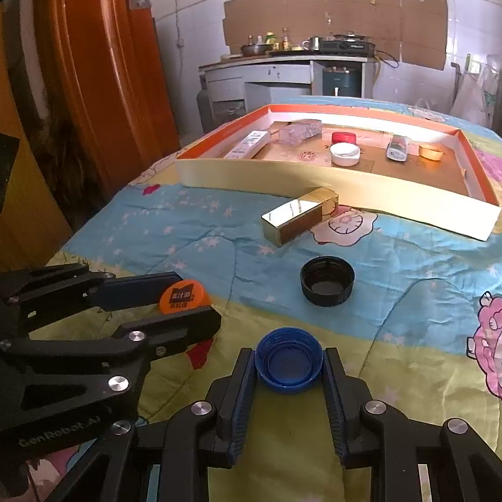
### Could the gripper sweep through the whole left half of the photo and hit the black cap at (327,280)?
No

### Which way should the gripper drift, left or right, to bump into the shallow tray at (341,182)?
Right

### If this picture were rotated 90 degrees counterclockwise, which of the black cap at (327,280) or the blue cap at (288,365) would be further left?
The black cap

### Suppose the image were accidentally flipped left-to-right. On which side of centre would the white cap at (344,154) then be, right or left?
Left

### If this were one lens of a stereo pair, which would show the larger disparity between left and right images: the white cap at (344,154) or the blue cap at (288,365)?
The blue cap

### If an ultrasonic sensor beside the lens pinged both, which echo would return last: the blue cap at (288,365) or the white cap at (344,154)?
The white cap

